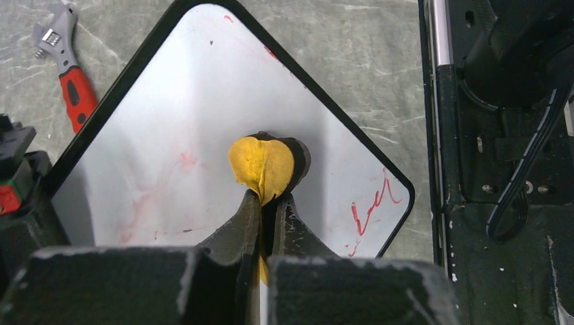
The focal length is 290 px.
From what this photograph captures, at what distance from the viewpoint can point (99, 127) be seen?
11.5cm

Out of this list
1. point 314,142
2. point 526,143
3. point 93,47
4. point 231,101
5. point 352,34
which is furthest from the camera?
point 93,47

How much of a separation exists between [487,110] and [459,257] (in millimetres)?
117

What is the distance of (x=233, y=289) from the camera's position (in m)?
0.047

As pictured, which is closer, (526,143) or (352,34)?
(526,143)

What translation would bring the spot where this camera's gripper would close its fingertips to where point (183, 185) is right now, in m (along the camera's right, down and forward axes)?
(-0.042, -0.008, -0.013)

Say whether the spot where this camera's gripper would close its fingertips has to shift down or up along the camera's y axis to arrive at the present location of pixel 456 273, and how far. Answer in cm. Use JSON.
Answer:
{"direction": "down", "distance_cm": 6.4}

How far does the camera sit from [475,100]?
0.751 ft

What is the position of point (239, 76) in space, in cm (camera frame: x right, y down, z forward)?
(-2.1, -4.0, 13.3)

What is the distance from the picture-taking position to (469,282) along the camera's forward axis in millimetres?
211

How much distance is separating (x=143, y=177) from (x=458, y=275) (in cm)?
22.2

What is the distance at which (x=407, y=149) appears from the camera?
245 millimetres

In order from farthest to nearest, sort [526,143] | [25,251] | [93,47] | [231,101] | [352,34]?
[93,47]
[352,34]
[526,143]
[231,101]
[25,251]

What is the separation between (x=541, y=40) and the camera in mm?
129

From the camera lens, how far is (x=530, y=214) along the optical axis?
20.8 centimetres

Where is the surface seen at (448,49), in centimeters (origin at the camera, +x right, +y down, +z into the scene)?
(14.2, -10.0, 25.3)

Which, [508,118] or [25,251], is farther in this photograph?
[508,118]

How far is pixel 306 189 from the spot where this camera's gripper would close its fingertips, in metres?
0.030

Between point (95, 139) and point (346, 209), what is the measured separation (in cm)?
14.6

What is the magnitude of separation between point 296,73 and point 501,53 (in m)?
0.103

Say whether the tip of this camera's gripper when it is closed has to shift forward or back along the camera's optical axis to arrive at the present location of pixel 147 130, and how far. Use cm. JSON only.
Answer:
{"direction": "back", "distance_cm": 2.7}

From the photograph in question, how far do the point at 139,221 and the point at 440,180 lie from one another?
0.707ft

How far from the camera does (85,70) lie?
373 millimetres

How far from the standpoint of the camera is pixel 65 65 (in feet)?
1.218

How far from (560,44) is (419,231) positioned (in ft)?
0.482

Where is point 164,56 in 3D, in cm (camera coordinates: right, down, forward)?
(-4.9, -4.3, 11.7)

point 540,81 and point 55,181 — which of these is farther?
point 540,81
